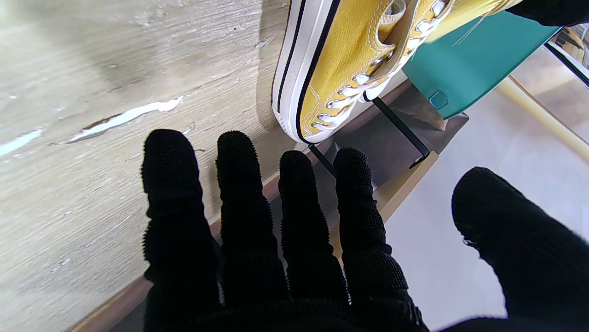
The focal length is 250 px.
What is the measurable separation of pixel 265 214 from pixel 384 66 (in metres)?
0.134

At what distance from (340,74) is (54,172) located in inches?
6.70

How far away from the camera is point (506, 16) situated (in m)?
0.381

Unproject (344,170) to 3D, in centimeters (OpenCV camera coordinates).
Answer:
(2.0, 0.3, 11.5)

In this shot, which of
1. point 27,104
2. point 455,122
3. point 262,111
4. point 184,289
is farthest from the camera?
point 455,122

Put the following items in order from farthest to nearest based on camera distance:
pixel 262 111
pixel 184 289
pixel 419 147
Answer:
1. pixel 419 147
2. pixel 262 111
3. pixel 184 289

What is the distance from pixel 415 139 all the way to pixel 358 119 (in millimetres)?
305

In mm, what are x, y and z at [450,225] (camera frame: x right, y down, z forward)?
(332, 137, 557)

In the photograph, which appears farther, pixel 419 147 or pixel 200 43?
pixel 419 147

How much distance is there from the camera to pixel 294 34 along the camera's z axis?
16.3 cm

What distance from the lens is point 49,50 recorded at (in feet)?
0.281

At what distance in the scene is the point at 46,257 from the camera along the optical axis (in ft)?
0.589

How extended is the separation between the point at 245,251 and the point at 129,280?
15.42 inches

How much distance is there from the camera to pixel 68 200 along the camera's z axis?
5.92 inches

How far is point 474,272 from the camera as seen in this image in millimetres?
517

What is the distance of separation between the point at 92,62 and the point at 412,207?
0.587 metres

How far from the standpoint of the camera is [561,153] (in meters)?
0.749

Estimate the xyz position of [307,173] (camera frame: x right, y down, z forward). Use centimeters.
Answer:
(0.3, 0.5, 12.0)

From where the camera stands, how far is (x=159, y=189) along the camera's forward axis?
0.080 meters

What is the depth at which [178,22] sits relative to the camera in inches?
4.41

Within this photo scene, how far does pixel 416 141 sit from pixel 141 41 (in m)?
0.319

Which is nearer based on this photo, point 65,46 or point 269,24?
point 65,46

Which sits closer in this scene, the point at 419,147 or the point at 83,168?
the point at 83,168
